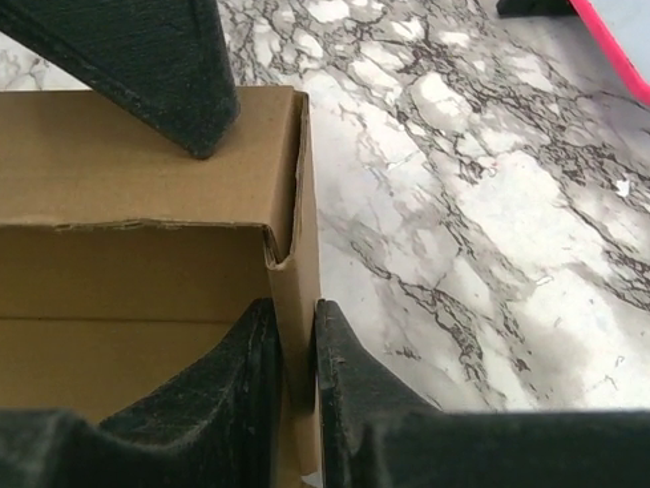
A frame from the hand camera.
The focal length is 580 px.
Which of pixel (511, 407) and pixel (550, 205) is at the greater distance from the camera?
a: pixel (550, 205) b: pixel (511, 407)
a
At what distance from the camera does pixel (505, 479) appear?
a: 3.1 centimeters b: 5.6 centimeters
a
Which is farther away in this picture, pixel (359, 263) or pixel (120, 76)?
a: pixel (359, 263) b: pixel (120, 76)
a
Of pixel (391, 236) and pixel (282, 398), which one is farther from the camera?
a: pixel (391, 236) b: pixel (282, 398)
a
